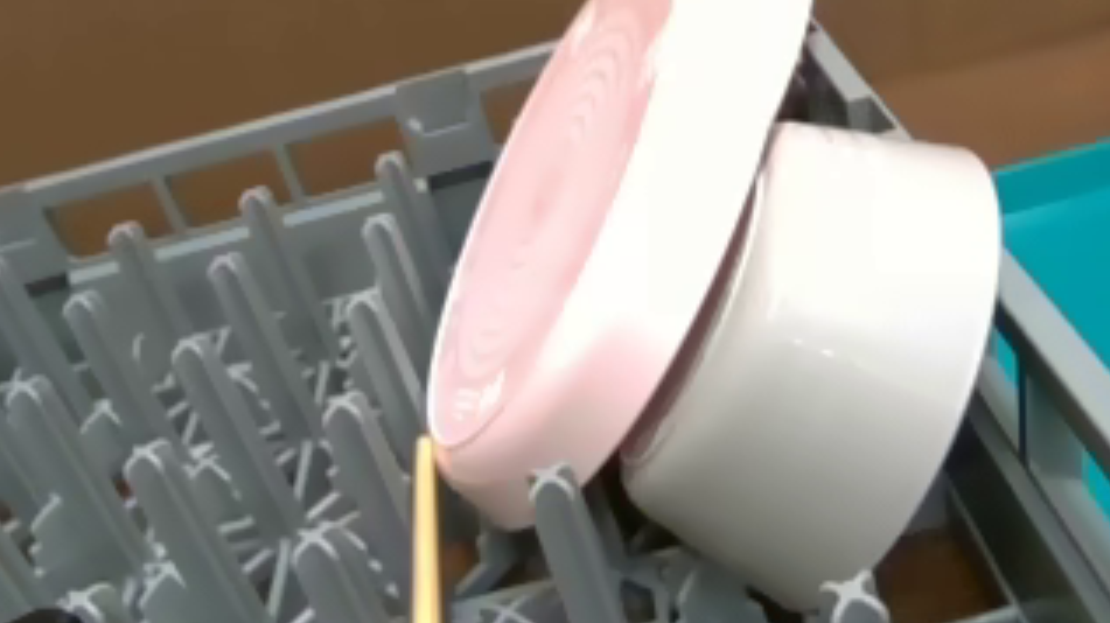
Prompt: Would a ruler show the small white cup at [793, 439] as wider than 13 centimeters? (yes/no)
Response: No.

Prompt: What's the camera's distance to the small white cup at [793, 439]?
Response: About 22.8 centimeters.

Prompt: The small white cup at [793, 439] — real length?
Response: Maybe 10.5 centimeters.

